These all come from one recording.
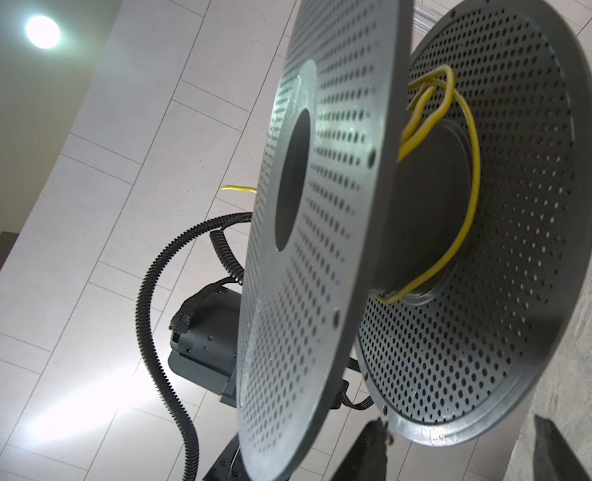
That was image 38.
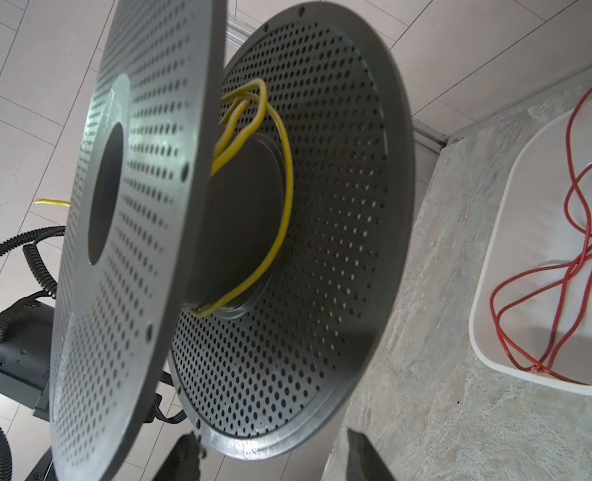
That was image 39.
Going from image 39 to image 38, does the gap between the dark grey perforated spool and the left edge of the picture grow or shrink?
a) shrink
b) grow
b

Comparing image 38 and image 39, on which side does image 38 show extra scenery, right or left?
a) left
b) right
a

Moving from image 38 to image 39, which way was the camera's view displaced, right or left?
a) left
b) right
b

